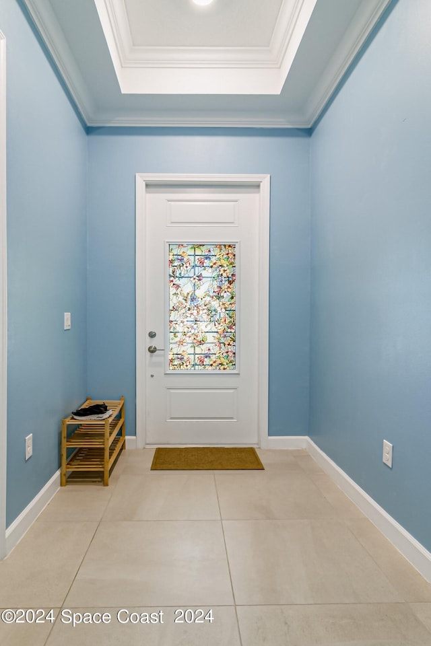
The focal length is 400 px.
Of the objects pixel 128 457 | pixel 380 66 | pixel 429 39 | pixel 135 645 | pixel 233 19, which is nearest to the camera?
pixel 135 645

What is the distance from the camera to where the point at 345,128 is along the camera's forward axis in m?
2.48

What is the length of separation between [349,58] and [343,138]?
0.43 m

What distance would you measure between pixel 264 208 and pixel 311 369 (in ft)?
4.39

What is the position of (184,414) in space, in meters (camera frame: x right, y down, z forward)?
(-0.25, 0.76, 3.28)

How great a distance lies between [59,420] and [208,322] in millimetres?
1355

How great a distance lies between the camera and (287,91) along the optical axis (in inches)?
112

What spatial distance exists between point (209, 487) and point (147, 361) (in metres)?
1.15

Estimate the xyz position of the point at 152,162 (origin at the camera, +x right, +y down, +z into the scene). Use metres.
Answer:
(-0.50, -1.27, 3.16)

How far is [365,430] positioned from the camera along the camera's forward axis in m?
2.20

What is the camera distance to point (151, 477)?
2656 mm

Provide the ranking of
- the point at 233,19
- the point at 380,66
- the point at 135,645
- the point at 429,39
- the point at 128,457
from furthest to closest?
the point at 128,457 → the point at 233,19 → the point at 380,66 → the point at 429,39 → the point at 135,645

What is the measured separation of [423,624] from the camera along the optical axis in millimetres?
1406

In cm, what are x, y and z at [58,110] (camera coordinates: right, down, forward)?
(-96, -131, 245)

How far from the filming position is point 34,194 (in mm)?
2066

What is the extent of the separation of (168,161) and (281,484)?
8.30 feet

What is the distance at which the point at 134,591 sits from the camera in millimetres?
1555

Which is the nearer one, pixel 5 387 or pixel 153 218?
pixel 5 387

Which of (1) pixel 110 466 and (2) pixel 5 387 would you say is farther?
(1) pixel 110 466

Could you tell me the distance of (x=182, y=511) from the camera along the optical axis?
7.20 ft

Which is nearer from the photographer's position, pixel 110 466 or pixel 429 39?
pixel 429 39

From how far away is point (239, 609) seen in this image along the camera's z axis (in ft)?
4.82

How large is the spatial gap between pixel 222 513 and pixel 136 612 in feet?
2.64
